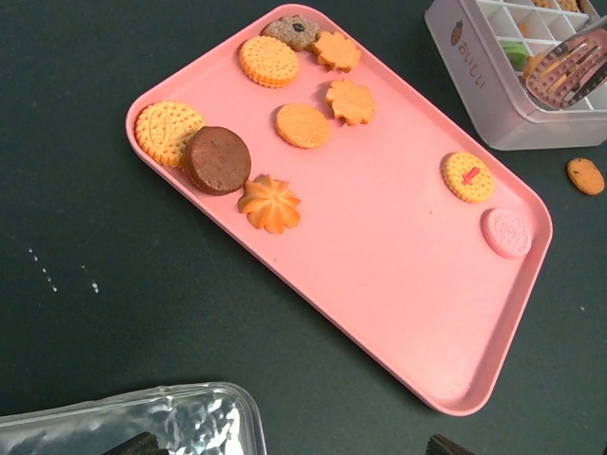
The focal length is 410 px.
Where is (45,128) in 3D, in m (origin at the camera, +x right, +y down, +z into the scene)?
(-0.164, -0.063, 0.256)

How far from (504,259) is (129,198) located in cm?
28.8

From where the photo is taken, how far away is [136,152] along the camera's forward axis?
259 mm

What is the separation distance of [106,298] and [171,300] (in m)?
0.035

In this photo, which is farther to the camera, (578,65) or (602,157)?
(602,157)

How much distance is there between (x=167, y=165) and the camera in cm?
26.6

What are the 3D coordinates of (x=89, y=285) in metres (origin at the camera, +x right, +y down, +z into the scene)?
(-0.121, 0.033, 0.229)

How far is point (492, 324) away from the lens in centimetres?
30.9

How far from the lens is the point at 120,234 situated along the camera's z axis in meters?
0.246

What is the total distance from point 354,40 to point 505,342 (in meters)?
0.275

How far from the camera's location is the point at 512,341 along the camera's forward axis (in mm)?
312

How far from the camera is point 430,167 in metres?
0.352

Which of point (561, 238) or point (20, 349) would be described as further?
point (561, 238)

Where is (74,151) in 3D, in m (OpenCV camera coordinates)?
(-0.145, -0.048, 0.256)

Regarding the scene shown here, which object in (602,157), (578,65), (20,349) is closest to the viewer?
(20,349)

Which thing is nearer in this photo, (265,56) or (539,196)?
(265,56)

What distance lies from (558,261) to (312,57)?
0.908 feet

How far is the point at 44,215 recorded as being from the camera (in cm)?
23.5

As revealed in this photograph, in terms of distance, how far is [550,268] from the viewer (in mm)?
355

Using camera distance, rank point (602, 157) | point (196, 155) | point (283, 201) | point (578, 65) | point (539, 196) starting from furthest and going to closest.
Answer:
point (602, 157), point (539, 196), point (578, 65), point (283, 201), point (196, 155)

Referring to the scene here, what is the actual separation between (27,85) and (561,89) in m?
0.417

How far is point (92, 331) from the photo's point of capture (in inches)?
8.69

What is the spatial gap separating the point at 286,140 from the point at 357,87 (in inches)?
3.20
